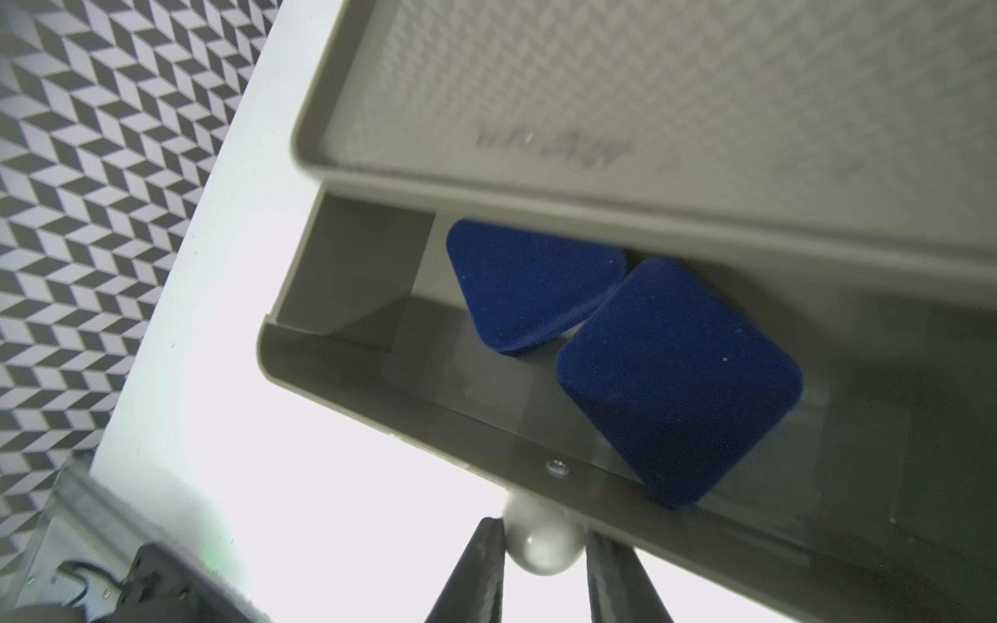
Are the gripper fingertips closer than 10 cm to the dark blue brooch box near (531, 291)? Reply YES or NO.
YES
